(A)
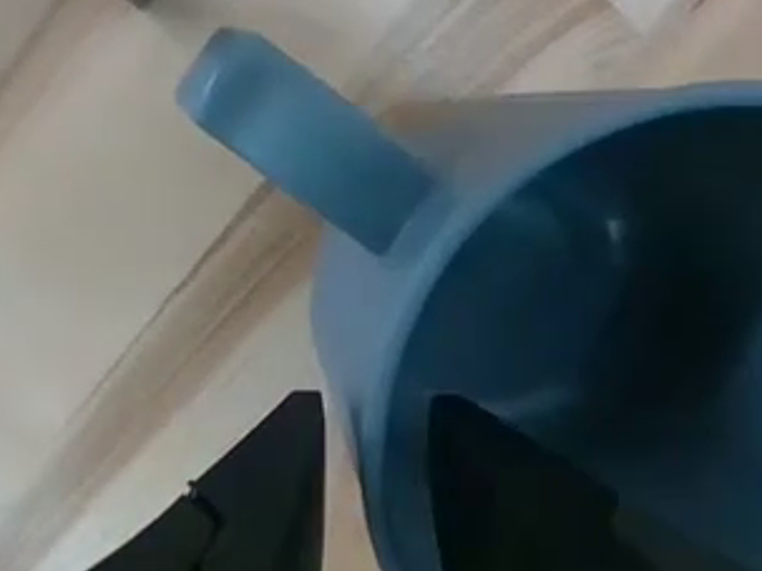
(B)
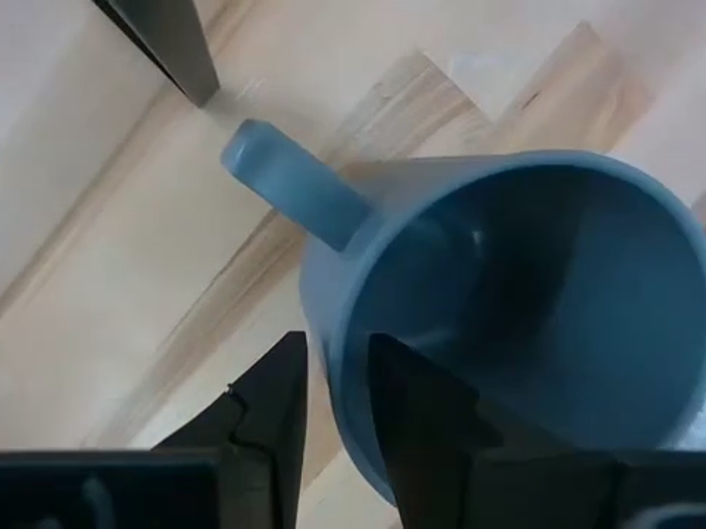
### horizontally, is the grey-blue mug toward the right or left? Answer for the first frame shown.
right

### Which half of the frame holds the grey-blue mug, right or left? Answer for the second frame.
right

